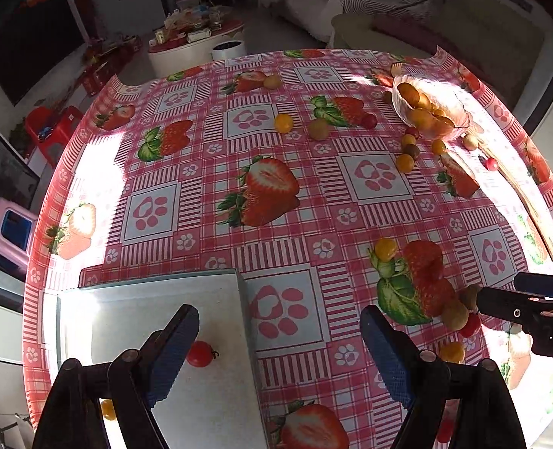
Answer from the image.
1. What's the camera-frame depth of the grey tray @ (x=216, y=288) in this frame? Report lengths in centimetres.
19.0cm
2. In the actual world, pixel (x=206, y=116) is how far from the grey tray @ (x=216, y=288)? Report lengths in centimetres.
25.3cm
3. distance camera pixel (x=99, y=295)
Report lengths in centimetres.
17.8cm
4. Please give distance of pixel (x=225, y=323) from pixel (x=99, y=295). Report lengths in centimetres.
13.6cm
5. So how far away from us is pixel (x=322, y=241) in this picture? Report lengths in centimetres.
20.9cm
